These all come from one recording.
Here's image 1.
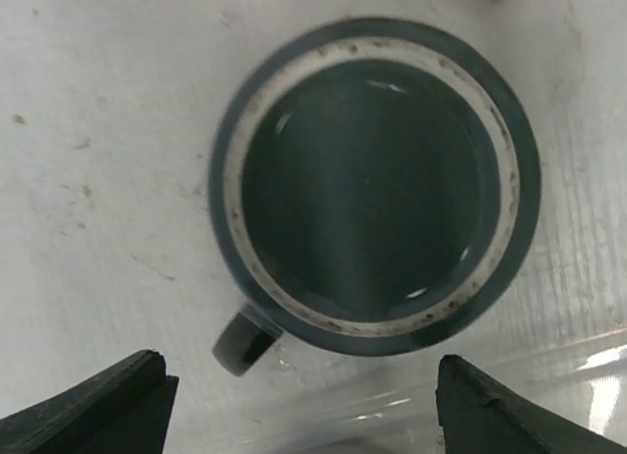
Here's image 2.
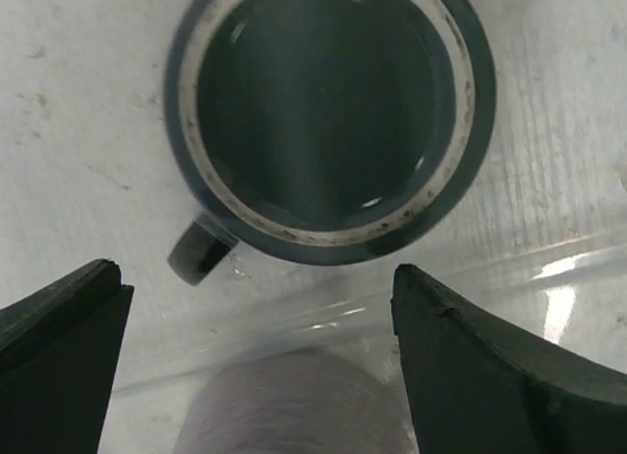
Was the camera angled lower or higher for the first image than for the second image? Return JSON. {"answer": "higher"}
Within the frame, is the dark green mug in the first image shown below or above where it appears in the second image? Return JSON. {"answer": "below"}
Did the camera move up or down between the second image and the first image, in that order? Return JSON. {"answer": "up"}
